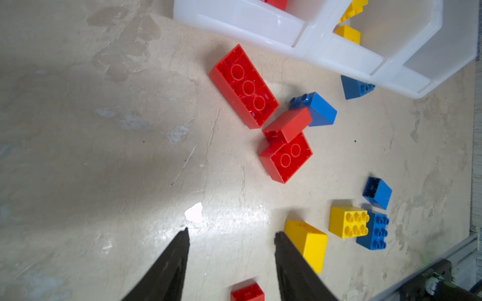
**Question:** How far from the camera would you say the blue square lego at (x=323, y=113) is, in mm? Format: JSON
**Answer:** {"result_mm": 177}

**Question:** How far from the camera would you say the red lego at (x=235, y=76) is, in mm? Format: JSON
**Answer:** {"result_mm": 153}

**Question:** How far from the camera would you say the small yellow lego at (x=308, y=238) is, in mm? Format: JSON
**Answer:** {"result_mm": 170}

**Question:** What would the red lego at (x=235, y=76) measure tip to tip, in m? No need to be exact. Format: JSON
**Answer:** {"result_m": 0.06}

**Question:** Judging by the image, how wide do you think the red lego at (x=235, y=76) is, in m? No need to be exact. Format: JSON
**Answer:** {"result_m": 0.04}

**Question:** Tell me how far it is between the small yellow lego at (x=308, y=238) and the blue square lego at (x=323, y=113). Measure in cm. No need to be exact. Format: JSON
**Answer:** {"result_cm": 12}

